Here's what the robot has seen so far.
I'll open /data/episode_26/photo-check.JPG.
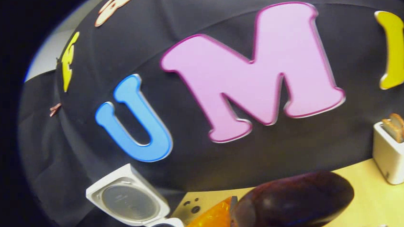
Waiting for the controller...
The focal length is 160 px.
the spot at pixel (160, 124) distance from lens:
42 centimetres
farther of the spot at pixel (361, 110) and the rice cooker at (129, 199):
The rice cooker at (129, 199)
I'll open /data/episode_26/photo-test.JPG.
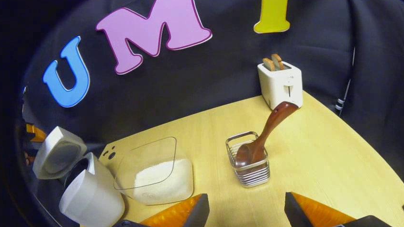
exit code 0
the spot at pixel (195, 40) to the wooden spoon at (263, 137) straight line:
41 centimetres
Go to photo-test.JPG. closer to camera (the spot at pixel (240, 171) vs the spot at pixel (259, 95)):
The spot at pixel (240, 171)
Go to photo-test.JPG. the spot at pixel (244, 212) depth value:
25 centimetres
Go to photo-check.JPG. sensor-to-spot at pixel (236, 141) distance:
40 centimetres
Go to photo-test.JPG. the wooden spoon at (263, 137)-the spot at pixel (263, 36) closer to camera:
The wooden spoon at (263, 137)
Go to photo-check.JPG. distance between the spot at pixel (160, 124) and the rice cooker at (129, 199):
29 centimetres
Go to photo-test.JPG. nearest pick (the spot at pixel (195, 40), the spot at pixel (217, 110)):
The spot at pixel (195, 40)
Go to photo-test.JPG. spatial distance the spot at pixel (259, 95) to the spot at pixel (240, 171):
49 centimetres
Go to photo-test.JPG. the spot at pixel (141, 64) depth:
49 centimetres
